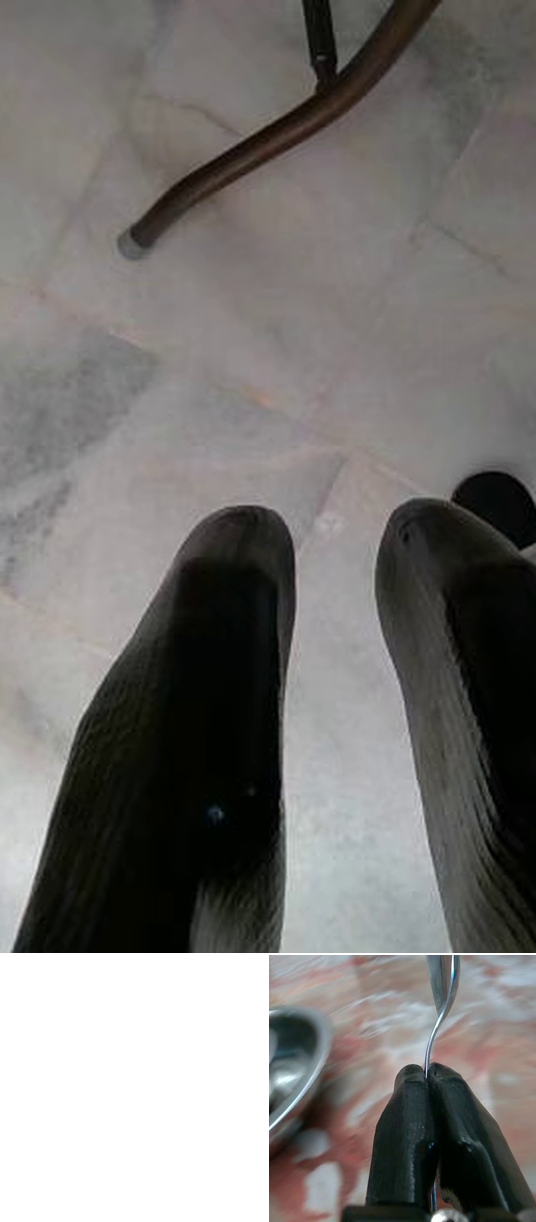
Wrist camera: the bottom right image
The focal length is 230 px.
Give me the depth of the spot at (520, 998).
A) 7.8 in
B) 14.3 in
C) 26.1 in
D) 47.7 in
A)
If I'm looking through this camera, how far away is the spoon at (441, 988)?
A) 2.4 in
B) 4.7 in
B)
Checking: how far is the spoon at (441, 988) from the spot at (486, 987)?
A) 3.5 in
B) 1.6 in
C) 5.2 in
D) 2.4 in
C)
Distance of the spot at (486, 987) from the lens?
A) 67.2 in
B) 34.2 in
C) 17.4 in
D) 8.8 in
D)
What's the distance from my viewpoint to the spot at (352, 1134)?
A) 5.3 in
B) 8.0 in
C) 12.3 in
A)
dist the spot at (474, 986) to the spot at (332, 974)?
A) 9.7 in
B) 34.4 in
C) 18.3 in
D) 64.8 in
A)
